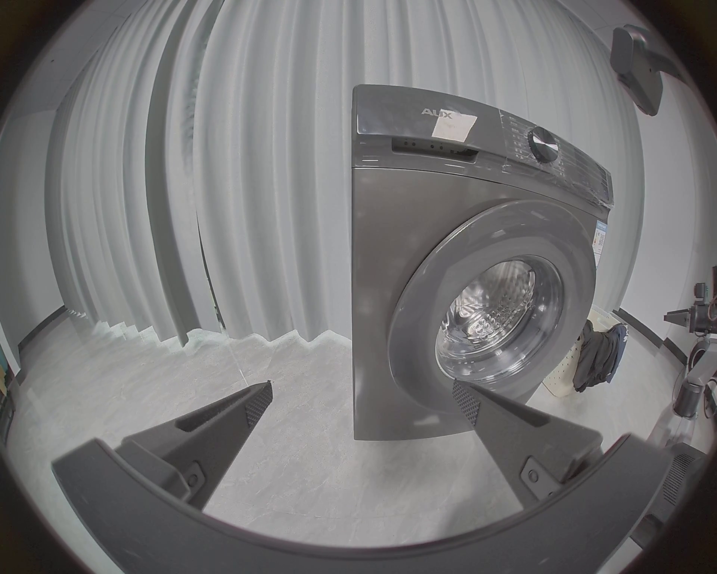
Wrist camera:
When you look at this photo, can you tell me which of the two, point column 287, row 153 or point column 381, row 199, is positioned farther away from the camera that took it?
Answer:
point column 287, row 153
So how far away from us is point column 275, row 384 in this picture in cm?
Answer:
72.2
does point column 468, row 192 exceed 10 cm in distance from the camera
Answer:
yes
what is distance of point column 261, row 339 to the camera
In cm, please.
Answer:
96.7
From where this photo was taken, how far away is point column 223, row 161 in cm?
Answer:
64.4
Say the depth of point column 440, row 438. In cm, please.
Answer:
51.2
